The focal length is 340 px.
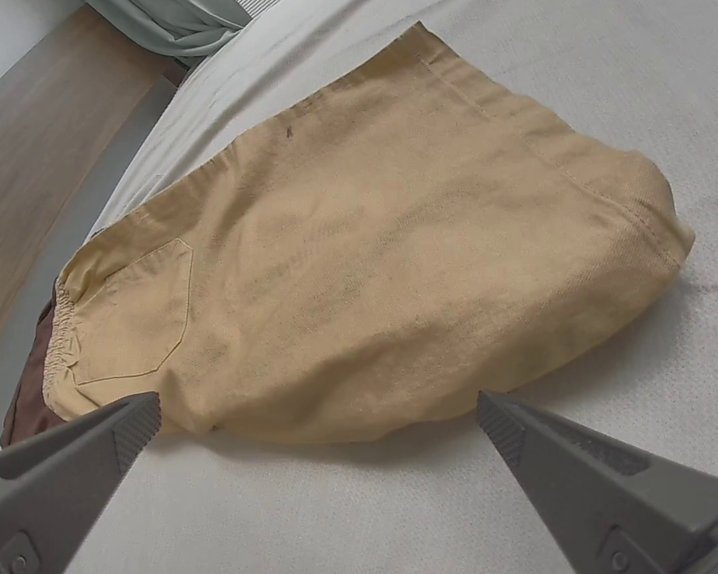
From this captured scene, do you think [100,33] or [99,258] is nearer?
[99,258]

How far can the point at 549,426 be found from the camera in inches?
2.89

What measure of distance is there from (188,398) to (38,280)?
2.814 feet

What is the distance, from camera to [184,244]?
0.907ft

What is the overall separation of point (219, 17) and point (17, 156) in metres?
0.77

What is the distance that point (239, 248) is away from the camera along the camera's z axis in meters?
0.23

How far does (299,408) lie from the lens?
0.439 feet

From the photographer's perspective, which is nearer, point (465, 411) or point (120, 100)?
point (465, 411)

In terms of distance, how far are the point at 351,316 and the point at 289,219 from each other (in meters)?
0.11

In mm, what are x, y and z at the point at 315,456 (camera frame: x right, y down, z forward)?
(-19, 80, 155)

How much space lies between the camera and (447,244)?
0.402 ft

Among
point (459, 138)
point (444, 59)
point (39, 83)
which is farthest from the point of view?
point (39, 83)

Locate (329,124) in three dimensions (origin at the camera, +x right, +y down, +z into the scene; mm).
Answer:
(-21, -120, 234)

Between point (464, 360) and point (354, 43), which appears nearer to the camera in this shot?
point (464, 360)

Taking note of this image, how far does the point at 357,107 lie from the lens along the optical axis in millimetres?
228

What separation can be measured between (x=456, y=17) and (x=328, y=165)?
17.2 cm

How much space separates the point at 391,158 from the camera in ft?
0.65

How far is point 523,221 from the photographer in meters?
0.11

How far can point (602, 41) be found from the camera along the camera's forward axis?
0.14 meters

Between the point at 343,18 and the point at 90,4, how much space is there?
1040 mm

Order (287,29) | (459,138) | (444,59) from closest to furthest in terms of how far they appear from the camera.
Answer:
(459,138) → (444,59) → (287,29)

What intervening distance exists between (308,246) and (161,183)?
16.64 inches

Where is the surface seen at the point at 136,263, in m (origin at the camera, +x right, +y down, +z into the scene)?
(-0.222, -0.017, 0.298)
